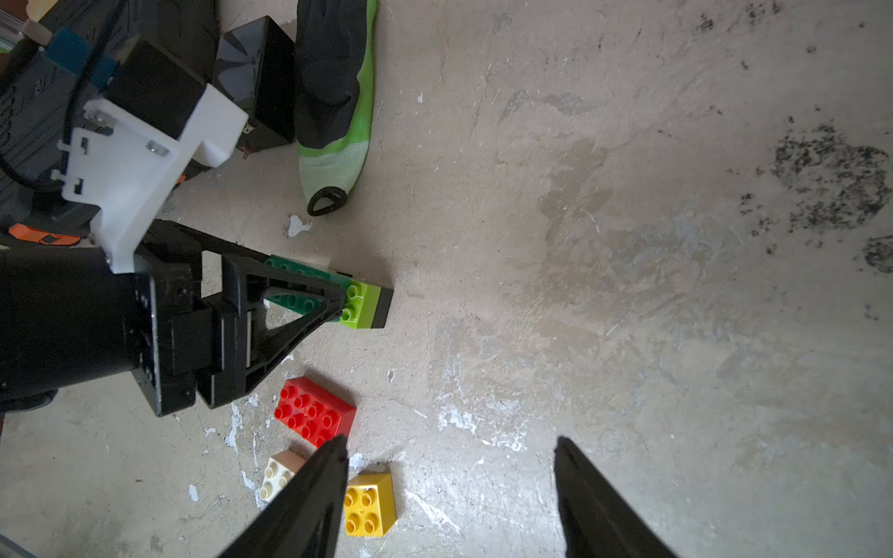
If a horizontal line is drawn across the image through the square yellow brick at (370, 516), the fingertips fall above it.
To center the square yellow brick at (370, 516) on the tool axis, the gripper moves 5.3 cm left and 15.5 cm down.
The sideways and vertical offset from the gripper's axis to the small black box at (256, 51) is 17.9 cm left and 13.3 cm up.
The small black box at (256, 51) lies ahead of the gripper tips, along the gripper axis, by 28.7 cm.
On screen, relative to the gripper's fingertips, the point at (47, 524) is lower.
